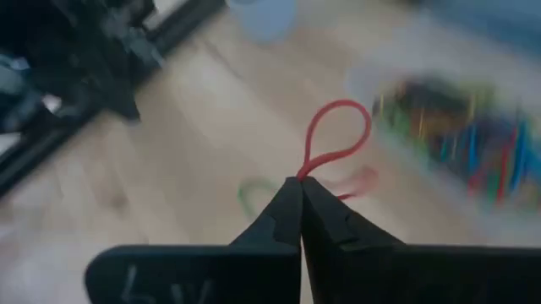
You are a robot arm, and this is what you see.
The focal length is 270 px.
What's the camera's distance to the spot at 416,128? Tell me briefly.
I'd estimate 30.0 centimetres.
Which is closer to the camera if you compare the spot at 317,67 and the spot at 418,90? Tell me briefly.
The spot at 418,90 is closer to the camera.
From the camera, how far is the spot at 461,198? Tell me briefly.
Estimated at 26.1 centimetres.
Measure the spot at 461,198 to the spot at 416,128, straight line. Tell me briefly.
Approximately 8.3 centimetres.
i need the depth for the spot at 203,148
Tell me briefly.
38.8 centimetres from the camera.
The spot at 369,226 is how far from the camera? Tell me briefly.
That's 6.8 centimetres.
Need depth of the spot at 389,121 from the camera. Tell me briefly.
Roughly 31.7 centimetres.
